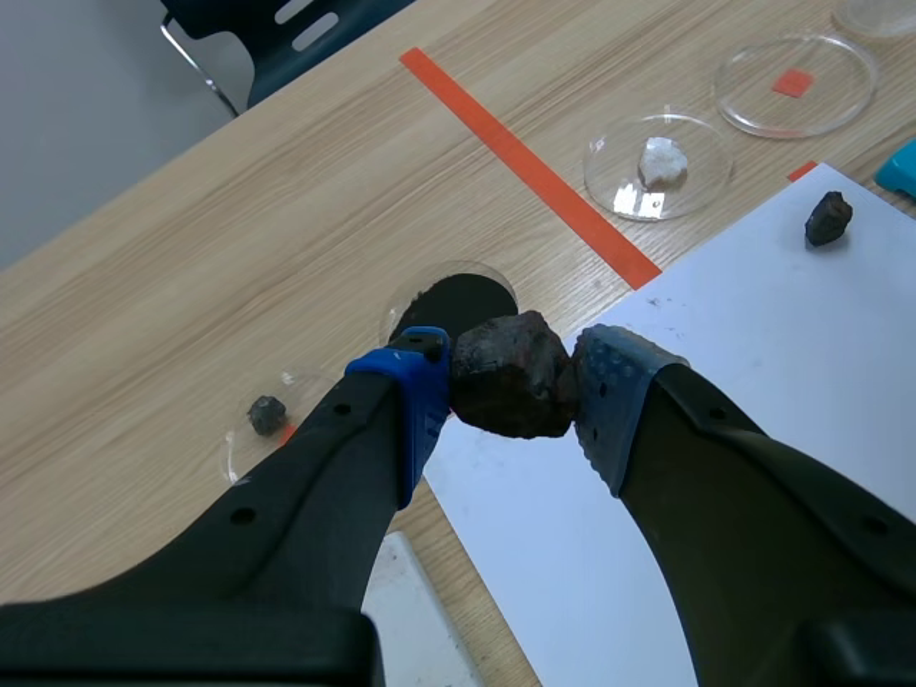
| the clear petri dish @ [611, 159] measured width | 0.090 meters |
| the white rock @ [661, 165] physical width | 0.029 meters |
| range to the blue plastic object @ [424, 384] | 0.126 meters |
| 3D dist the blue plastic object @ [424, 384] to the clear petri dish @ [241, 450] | 0.267 meters |
